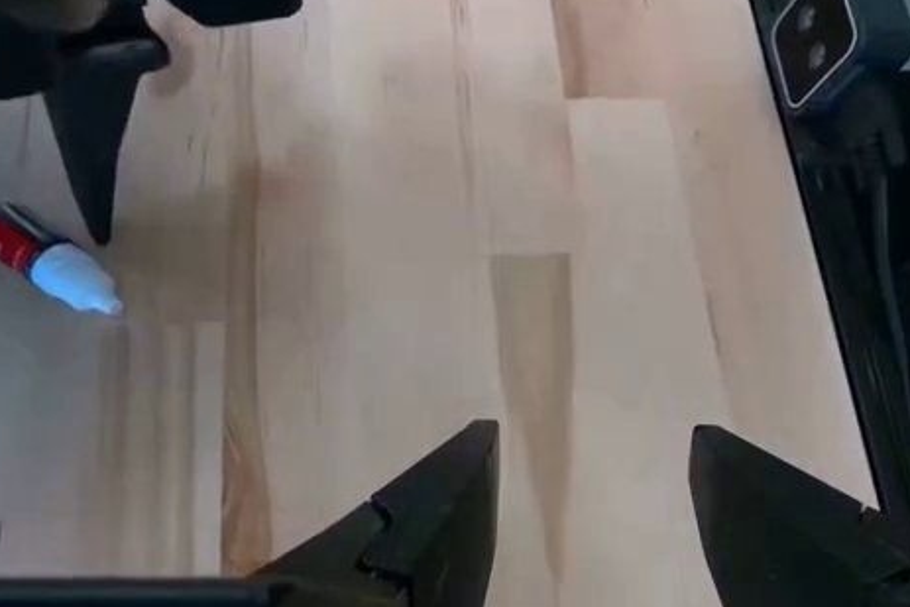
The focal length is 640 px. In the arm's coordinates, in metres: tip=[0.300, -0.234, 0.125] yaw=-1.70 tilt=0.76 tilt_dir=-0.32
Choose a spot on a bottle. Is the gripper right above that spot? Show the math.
Bottle: pixel (46, 262)
Going straight down, the gripper lands at: (522, 532)
Gap right in the picture ≈ -0.161 m
Gap up in the picture ≈ 0.082 m
Picture right, in the arm's axes = (cos(yaw), sin(yaw)) = (cos(-1.70), sin(-1.70)) = (-0.129, -0.992)
Picture up, in the arm's axes = (-sin(yaw), cos(yaw)) = (0.992, -0.129)
Move = gap right × picture right + gap up × picture up = -0.161 × (-0.129, -0.992) + 0.082 × (0.992, -0.129) = (0.102, 0.149) m
Target = tip + move = (0.300, -0.234) + (0.102, 0.149) = (0.402, -0.085) m
Length of the move = √(0.102² + 0.149²) = 0.181 m
Lined up (within 0.02 m)? 0.181 ≥ 0.02, so no
